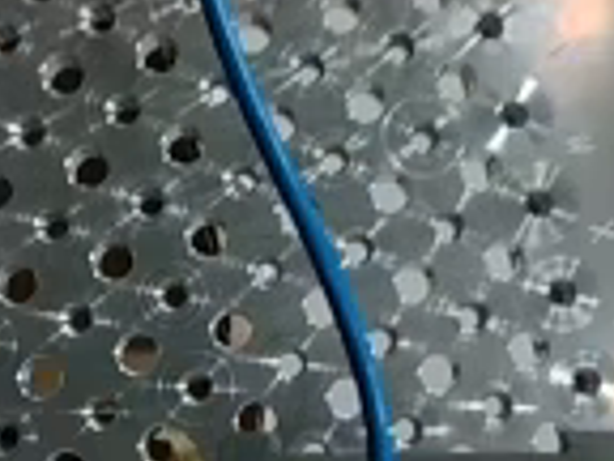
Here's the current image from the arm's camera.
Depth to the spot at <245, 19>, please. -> 279mm
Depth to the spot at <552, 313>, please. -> 271mm
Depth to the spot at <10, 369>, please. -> 265mm
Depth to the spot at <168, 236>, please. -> 270mm
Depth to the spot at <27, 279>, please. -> 272mm
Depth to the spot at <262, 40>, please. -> 280mm
